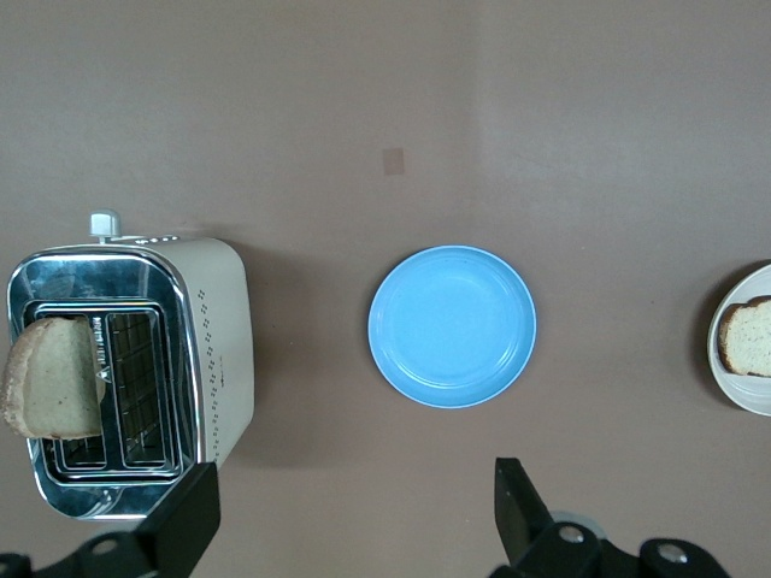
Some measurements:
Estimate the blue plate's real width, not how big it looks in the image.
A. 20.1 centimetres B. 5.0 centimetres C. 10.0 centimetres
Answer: A
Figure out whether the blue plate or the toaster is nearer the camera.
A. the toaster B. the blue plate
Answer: A
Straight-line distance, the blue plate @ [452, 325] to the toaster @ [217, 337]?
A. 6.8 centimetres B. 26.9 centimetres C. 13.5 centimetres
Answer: B
